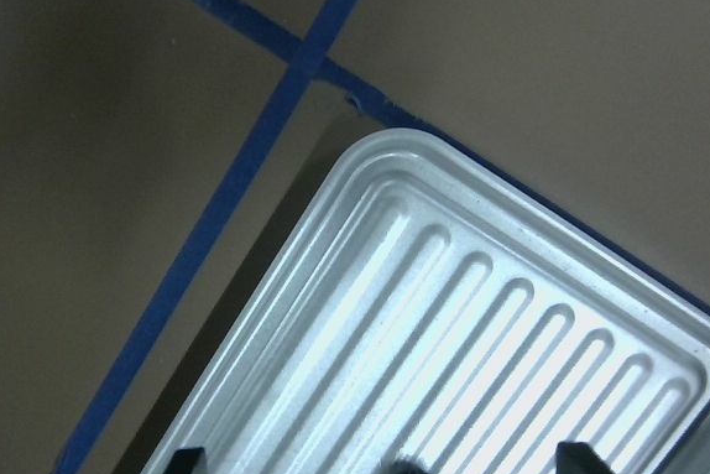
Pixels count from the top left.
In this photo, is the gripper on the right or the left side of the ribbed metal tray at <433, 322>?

left

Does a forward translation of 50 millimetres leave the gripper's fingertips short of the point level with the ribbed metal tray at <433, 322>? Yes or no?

Yes.

